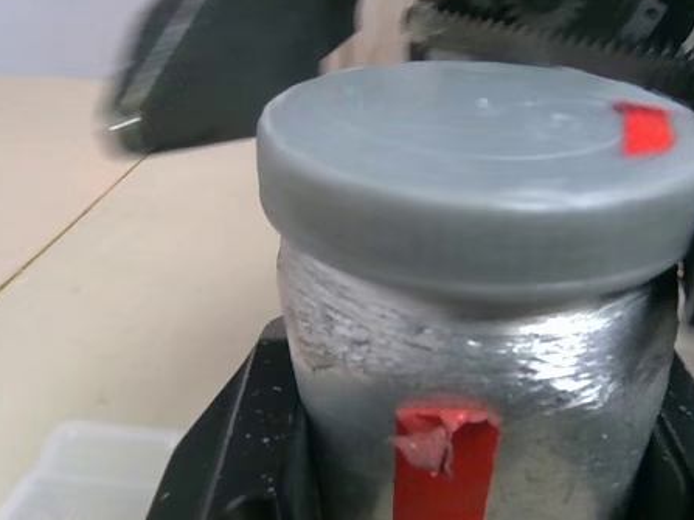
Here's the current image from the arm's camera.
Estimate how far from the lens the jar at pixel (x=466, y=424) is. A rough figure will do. The camera is 5 cm from the jar at pixel (x=466, y=424).
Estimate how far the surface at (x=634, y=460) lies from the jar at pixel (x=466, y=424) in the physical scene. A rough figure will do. I'd say 2 cm.
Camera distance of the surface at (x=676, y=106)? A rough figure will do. 7 cm.
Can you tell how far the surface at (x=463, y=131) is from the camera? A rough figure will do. 6 cm, roughly.
